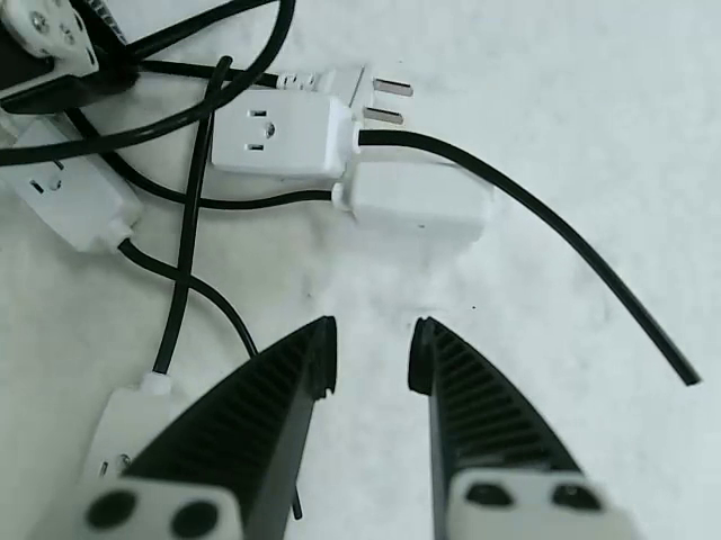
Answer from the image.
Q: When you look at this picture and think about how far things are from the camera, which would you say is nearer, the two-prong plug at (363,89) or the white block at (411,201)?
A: the white block
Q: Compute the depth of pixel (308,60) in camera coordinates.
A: approx. 204 mm
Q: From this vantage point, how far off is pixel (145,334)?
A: approx. 202 mm
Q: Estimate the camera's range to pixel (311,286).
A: approx. 199 mm
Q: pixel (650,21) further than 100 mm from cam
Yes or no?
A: yes
